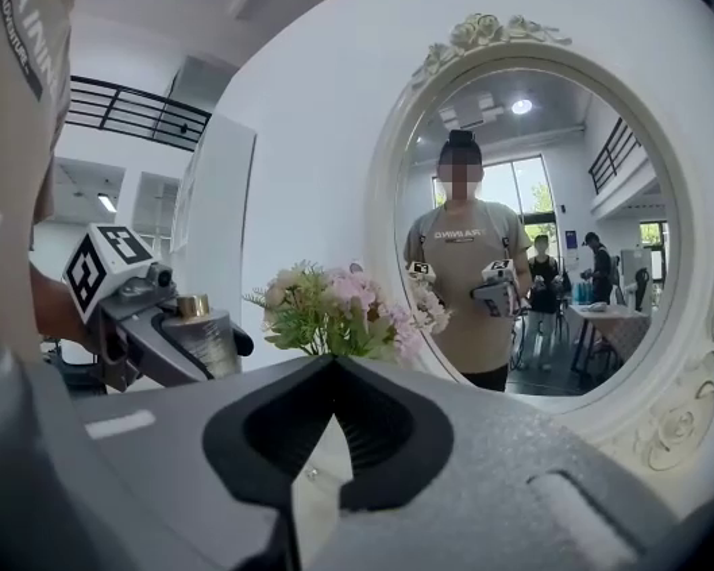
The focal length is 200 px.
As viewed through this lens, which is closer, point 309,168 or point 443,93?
point 443,93

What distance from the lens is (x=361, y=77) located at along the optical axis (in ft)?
1.191

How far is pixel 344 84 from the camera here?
1.317 ft

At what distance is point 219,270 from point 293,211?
0.493 meters

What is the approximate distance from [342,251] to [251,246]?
1.774 ft

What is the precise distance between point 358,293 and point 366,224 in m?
0.156

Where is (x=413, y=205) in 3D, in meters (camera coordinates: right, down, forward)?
(0.105, -0.141, 0.347)

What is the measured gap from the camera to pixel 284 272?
0.286 m

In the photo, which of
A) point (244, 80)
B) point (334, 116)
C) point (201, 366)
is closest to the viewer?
point (201, 366)

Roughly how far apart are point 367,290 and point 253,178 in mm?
871

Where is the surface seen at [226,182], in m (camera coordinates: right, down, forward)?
(-0.594, -0.458, 0.743)

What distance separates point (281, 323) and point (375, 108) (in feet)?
1.534

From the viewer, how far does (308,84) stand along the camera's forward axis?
1.691 feet

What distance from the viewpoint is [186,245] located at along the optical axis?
25.57 inches

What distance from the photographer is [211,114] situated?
2.027m

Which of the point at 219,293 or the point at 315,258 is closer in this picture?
the point at 315,258

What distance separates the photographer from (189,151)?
1877 mm

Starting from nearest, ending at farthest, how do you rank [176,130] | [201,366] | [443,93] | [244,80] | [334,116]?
[201,366] < [443,93] < [334,116] < [244,80] < [176,130]

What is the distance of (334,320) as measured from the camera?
0.923 ft

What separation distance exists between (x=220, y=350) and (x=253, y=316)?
0.695 meters

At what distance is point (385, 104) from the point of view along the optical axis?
0.331m

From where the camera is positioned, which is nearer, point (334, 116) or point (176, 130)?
point (334, 116)

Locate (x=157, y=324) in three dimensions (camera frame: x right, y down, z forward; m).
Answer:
(-0.171, 0.040, 0.131)
